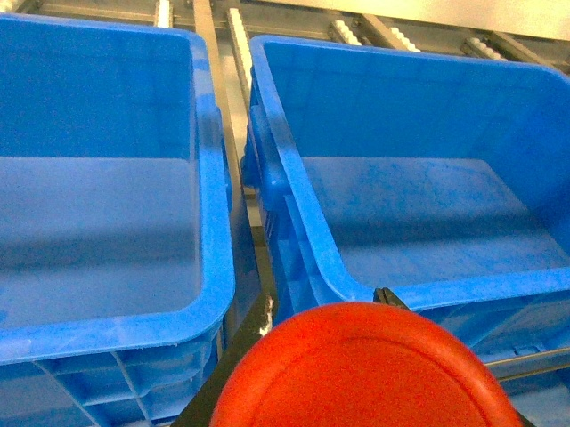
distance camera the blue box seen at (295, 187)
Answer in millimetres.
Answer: 225 millimetres.
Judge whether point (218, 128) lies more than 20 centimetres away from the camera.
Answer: Yes.
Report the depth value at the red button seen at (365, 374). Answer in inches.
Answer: 2.6 inches.
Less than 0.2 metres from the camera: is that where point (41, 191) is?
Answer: No.
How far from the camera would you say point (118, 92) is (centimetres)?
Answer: 37.2 centimetres.
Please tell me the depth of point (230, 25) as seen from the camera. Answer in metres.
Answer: 0.843 metres.
